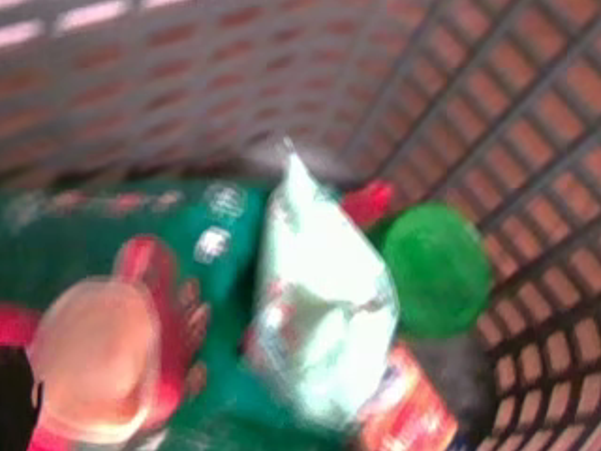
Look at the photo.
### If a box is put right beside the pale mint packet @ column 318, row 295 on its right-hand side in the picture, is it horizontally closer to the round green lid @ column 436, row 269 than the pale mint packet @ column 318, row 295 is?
yes

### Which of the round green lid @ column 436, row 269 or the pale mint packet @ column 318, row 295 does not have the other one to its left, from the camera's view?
the pale mint packet

